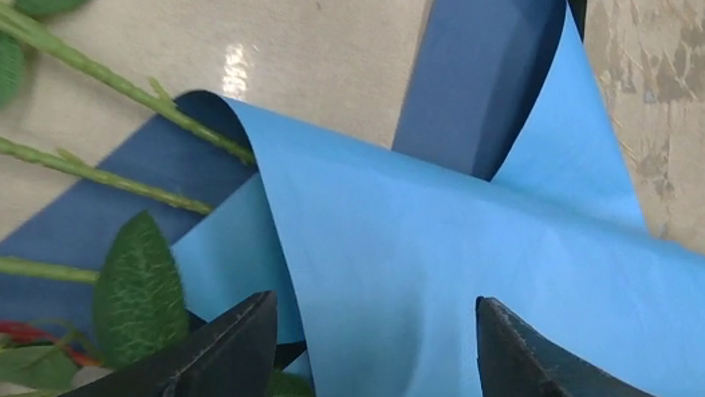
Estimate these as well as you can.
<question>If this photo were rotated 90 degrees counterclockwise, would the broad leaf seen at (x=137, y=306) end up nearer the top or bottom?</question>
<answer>bottom</answer>
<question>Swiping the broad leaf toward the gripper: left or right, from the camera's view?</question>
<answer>right</answer>
